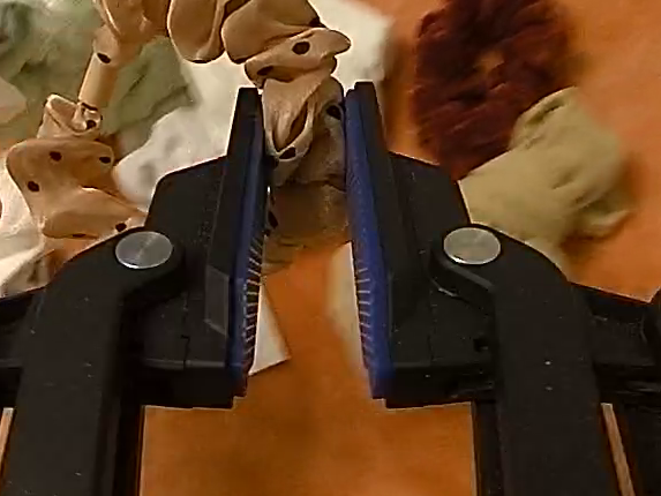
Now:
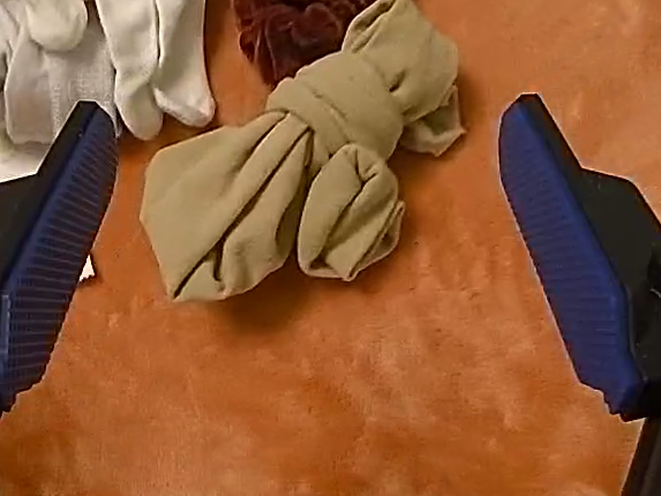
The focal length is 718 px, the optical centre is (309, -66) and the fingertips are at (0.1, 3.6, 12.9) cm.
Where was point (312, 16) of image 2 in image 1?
[483, 115]
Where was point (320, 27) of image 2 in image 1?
[492, 125]
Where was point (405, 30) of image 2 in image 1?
[572, 131]
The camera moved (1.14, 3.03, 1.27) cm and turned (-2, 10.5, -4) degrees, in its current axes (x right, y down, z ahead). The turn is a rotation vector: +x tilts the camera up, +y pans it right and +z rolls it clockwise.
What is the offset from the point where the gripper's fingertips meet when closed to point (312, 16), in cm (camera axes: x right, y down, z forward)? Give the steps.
Same point in image 1: (483, 115)
Lens distortion: too large to triangulate
Depth: about 24.1 cm
Right of the camera = (x - centre x) * depth / focal length = (312 - 309) * 24.1 / 718 = 0.1 cm
Down from the camera = (y - centre y) * depth / focal length = (16 - (-66)) * 24.1 / 718 = 2.8 cm
Offset = (right, down, depth) - fingertips = (0.1, 2.8, 24.1) - (0.1, 3.6, 12.9) = (0.0, -0.8, 11.2) cm
Between the fingers? no
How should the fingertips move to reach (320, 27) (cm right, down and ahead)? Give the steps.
Same point in image 1: (492, 125)
Lens distortion: too large to triangulate
Depth: about 23.6 cm
Right of the camera = (x - centre x) * depth / focal length = (320 - 309) * 23.6 / 718 = 0.4 cm
Down from the camera = (y - centre y) * depth / focal length = (27 - (-66)) * 23.6 / 718 = 3.1 cm
Offset = (right, down, depth) - fingertips = (0.4, 3.1, 23.6) - (0.1, 3.6, 12.9) = (0.3, -0.5, 10.7) cm
Between the fingers? no
